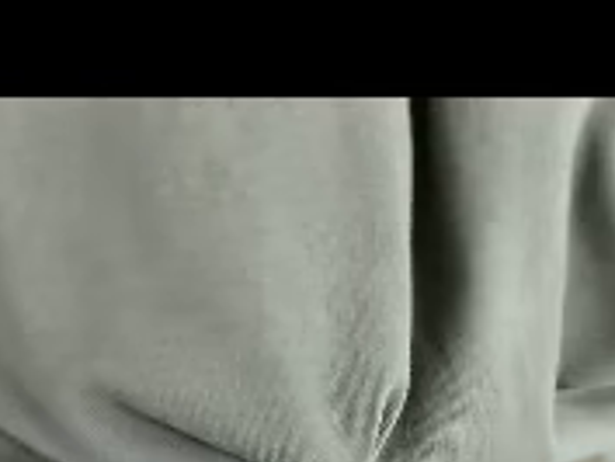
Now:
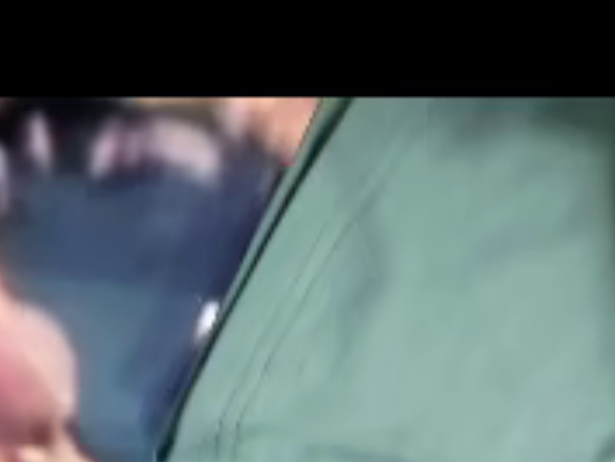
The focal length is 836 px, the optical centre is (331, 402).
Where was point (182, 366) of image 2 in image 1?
out of view
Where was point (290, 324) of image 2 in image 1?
out of view
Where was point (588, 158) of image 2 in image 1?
out of view
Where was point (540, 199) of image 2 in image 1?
out of view
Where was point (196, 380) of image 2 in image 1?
out of view
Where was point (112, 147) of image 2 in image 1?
out of view
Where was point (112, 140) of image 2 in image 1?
out of view
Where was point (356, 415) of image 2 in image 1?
out of view
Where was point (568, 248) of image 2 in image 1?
out of view
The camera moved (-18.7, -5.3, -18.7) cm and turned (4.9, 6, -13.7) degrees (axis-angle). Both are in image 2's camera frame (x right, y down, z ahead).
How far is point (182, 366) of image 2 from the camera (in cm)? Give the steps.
Same point in image 1: out of view, so can't triangulate
Depth ≈ 26.3 cm
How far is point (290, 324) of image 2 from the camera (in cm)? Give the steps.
Same point in image 1: out of view, so can't triangulate
Depth ≈ 27.0 cm
